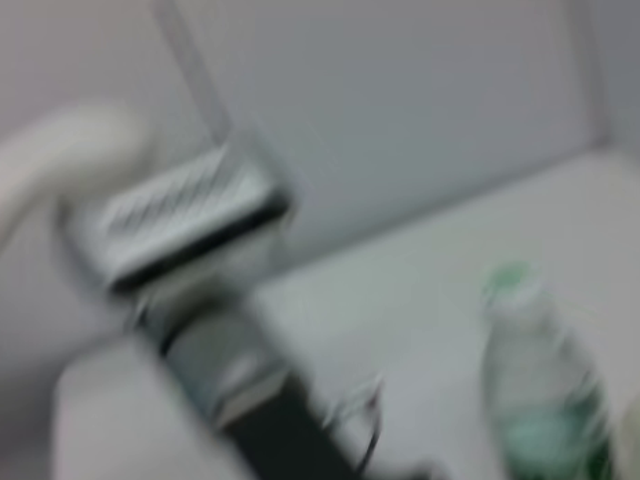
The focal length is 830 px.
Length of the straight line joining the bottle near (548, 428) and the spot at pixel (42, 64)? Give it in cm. They're about 52.3 centimeters apart.
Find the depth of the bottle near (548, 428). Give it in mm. 399 millimeters.
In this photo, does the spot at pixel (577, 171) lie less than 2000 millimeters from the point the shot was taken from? yes
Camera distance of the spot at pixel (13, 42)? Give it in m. I'd say 0.701 meters.
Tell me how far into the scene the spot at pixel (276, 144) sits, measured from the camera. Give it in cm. It's 80.0 centimeters away.
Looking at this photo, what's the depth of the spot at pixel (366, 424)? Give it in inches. I'd say 23.4 inches.
